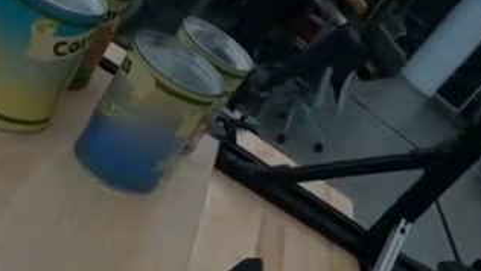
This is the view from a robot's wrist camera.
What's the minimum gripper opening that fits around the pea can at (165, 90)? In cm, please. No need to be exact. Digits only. 6
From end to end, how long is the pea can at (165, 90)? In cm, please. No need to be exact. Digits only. 11
